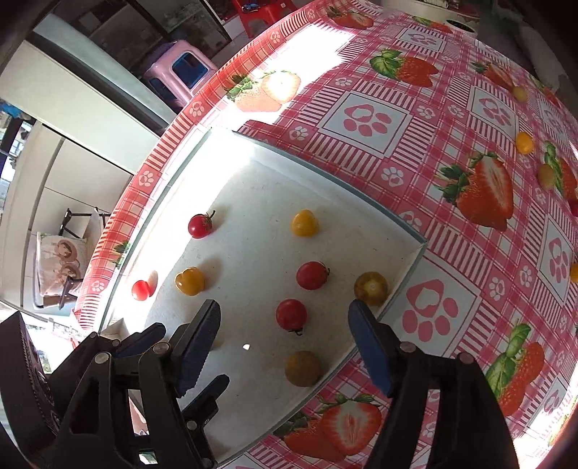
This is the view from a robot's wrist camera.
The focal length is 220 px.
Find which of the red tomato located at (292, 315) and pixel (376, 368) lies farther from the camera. The red tomato located at (292, 315).
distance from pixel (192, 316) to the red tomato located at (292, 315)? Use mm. Approx. 99mm.
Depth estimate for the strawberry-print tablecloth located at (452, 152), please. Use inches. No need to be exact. Approx. 6in.
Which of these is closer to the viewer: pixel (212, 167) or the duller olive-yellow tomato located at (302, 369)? The duller olive-yellow tomato located at (302, 369).
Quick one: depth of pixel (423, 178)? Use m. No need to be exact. Approx. 0.15m.
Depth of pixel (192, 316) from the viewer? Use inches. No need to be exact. Approx. 7in.
